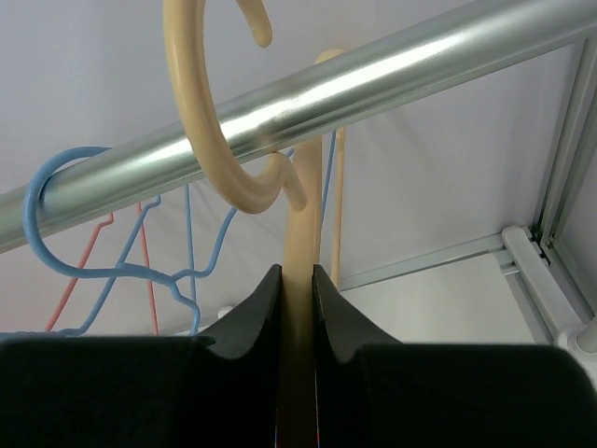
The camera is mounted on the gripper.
Estimate how far the spot at (388,56) lies from the spot at (348,87) in the physical scene. In cm, please.
1.6 cm

Which has the larger distance to the camera, the spot at (133,216) or the spot at (317,301)?
the spot at (133,216)

the depth at the spot at (348,87) in cm?
12.1 cm

Guess how far the spot at (232,316) is from the lens. In cm, please.
9.2 cm

Looking at this photo, is the spot at (388,56) farther from the camera than the spot at (501,431)? Answer yes or no.
yes

Find the depth of the spot at (234,31). In cm, please.
28.7 cm

How far from the spot at (232,316) is the spot at (133,216) in cm?
40.3 cm

